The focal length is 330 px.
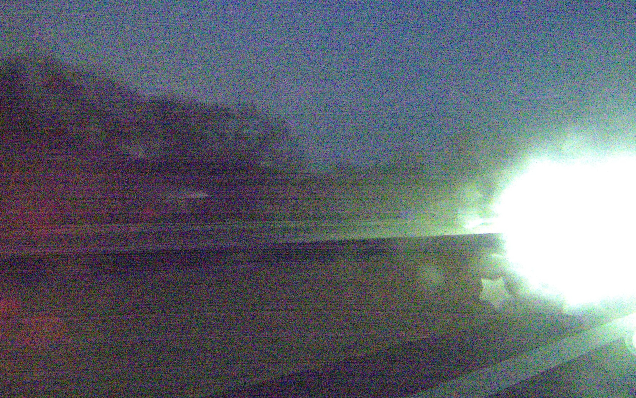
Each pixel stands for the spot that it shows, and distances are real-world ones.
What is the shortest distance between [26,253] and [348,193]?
1202 inches

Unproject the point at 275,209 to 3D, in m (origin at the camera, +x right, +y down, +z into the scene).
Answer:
(-3.76, 0.89, 29.75)

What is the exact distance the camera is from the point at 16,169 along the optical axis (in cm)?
2086

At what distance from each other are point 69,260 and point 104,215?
2254 cm

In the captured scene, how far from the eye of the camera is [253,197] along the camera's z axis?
1128 inches

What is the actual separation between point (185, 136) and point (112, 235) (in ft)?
54.8

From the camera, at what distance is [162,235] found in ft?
76.2

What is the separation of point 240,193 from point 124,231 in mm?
8949

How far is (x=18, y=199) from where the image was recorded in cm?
2085

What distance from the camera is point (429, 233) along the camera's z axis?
7.14 metres

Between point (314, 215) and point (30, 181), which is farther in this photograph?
point (314, 215)

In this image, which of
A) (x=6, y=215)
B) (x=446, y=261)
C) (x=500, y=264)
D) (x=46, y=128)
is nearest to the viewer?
(x=446, y=261)

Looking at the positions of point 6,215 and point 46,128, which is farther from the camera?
point 46,128

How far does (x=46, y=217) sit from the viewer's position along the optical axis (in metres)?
21.5

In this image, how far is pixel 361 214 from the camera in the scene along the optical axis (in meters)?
34.4

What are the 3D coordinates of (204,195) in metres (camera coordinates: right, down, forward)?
(-8.98, -0.27, 26.38)

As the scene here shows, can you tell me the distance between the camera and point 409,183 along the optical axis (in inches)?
1499

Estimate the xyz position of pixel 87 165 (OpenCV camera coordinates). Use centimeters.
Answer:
(-1559, -214, 2254)

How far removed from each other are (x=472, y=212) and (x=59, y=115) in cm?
4808

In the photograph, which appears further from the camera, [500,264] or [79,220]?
[79,220]

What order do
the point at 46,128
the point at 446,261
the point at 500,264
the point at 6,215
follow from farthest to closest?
1. the point at 46,128
2. the point at 6,215
3. the point at 500,264
4. the point at 446,261

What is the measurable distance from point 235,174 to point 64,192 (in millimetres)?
11462

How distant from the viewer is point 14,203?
20776 millimetres
